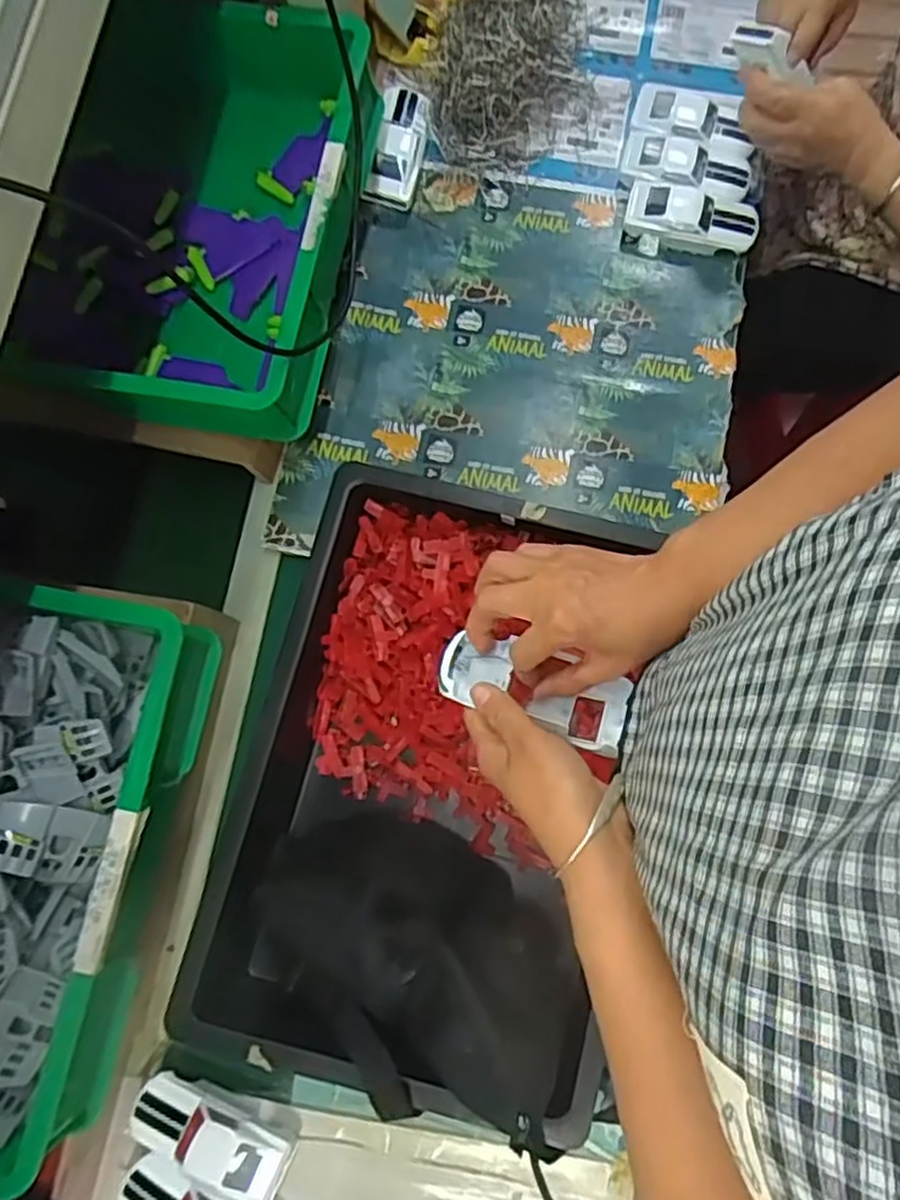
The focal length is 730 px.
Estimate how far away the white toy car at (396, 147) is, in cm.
73.2
